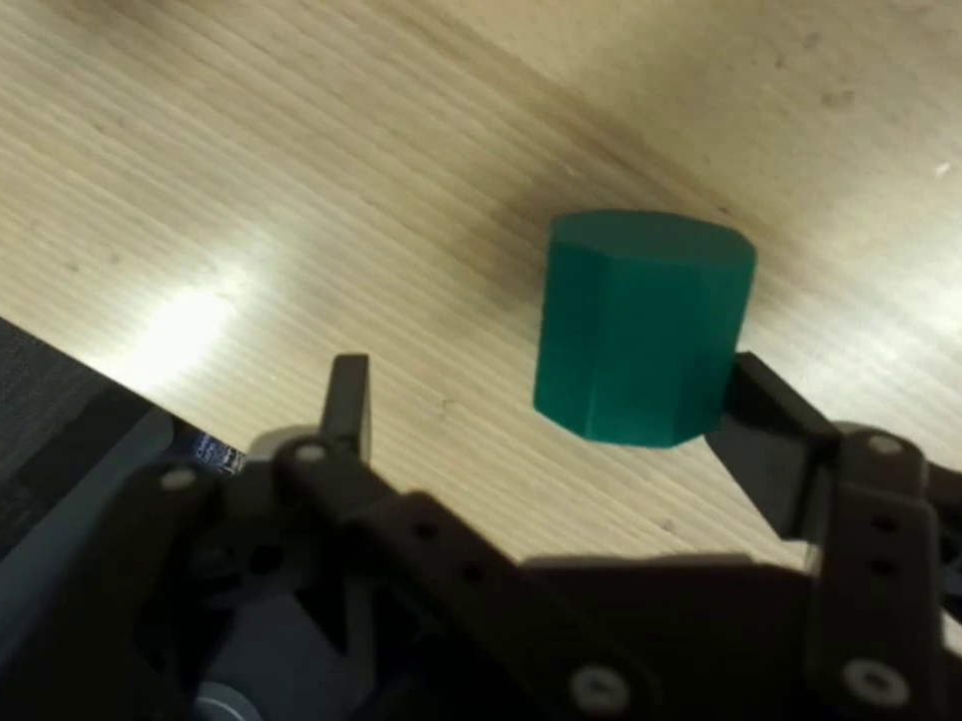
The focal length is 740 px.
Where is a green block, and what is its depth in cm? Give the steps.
Position in the image: (650, 271)
Edges: (542, 318), (737, 338)
Apparent span = √((737 − 542)² + (338 − 318)²) = 196 px
Actual span ≈ 3.6 cm
Distance from the camera = focal length × actual span / apparent span = 740 × 3.6 / 196 = 13.6 cm
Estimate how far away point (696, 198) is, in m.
0.16
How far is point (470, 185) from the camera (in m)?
0.16
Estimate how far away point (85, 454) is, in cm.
131.9
